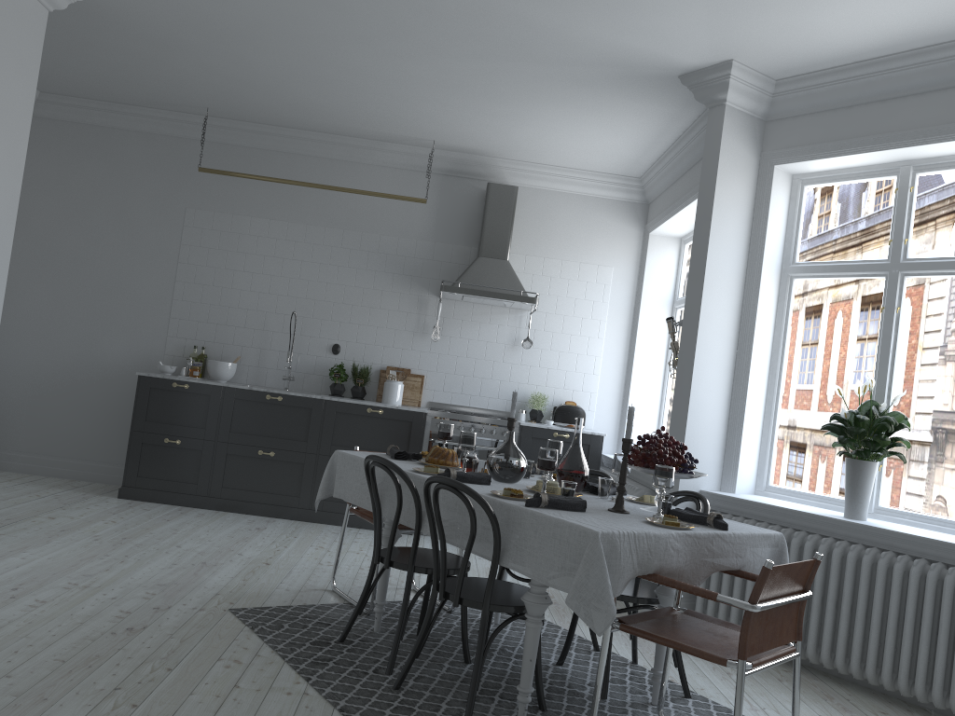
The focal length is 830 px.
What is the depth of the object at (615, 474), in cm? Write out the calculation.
Edges: (620, 452), (614, 502)
True size: about 22.5 cm
Size in pixels = sqrt((620 - 614)^2 + (502 - 452)^2) = 50 px
Distance = focal length * true size / size in pixels = 830 * 22.5 / 50 = 373.5 cm
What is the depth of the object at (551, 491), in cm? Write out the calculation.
Edges: (527, 487), (582, 493)
True size: about 24.4 cm
Size in pixels = sqrt((582 - 527)^2 + (493 - 487)^2) = 55 px
Distance = focal length * true size / size in pixels = 830 * 24.4 / 55 = 368.2 cm
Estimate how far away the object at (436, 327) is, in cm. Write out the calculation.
Edges: (438, 301), (436, 341)
True size: about 35.7 cm
Size in pixels = sqrt((438 - 436)^2 + (341 - 301)^2) = 40 px
Distance = focal length * true size / size in pixels = 830 * 35.7 / 40 = 740.8 cm
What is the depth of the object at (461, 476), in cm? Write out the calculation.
Edges: (438, 473), (491, 480)
True size: about 23.9 cm
Size in pixels = sqrt((491 - 438)^2 + (480 - 473)^2) = 53 px
Distance = focal length * true size / size in pixels = 830 * 23.9 / 53 = 374.3 cm
